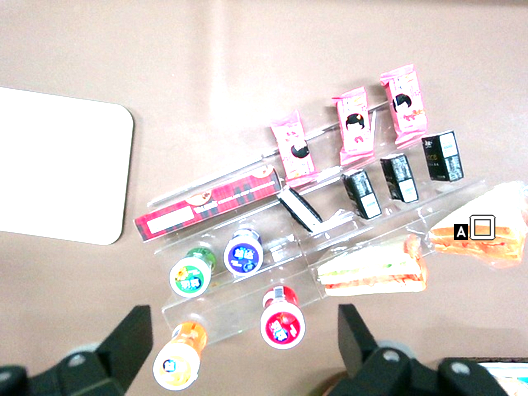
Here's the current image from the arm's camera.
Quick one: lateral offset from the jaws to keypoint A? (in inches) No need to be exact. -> 11 inches right
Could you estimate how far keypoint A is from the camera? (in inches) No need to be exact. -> 15 inches
